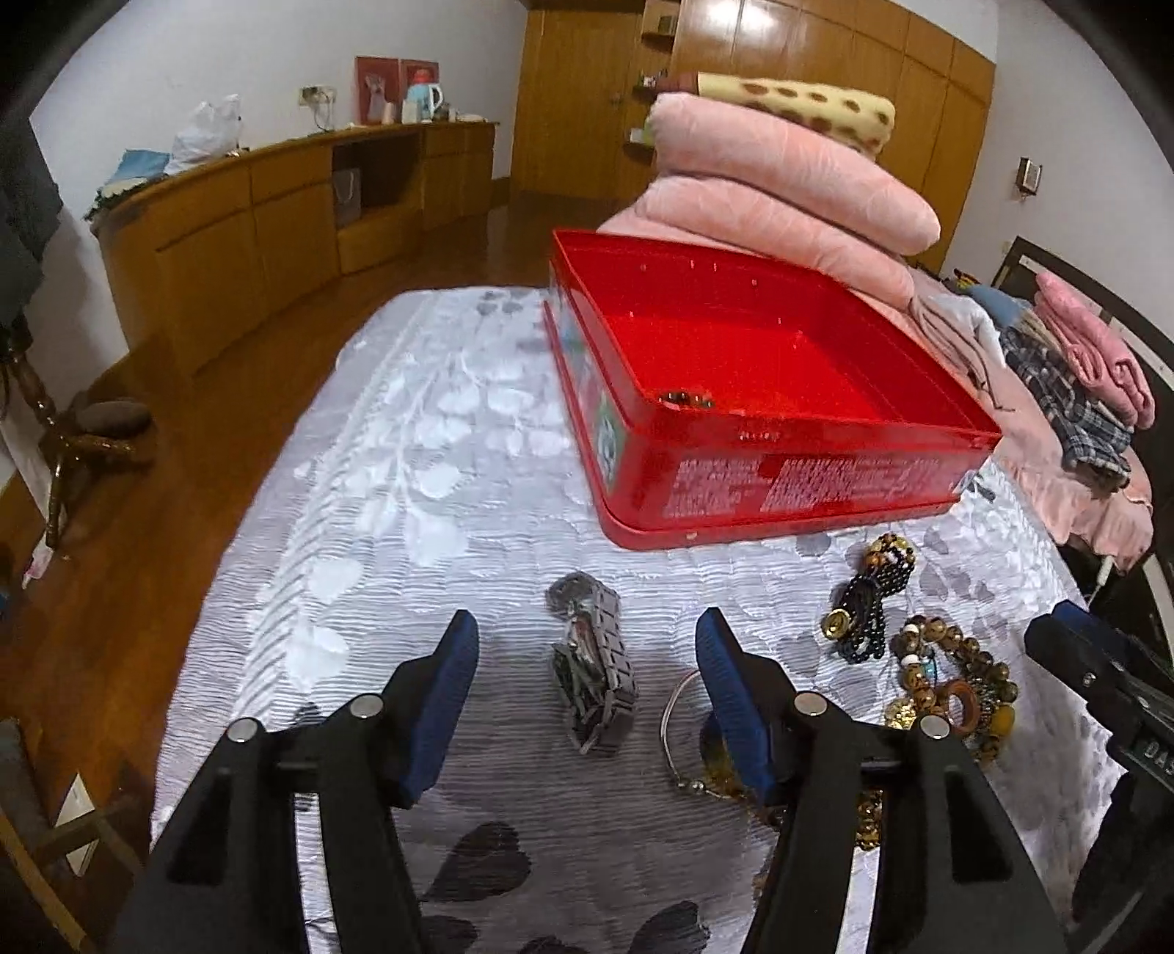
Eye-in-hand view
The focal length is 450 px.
- Width of the metal watch please. Tell me briefly.
- 2.3 centimetres, roughly.
- The red tin box vs the wooden sideboard, which is nearer the lens? Answer in a sentence.
- The red tin box is nearer.
- Depth reading at the metal watch? Tell me briefly.
- Approximately 12.4 centimetres.
- Depth reading at the cloth-covered table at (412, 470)? Tell me briefly.
- Close to 19.2 centimetres.
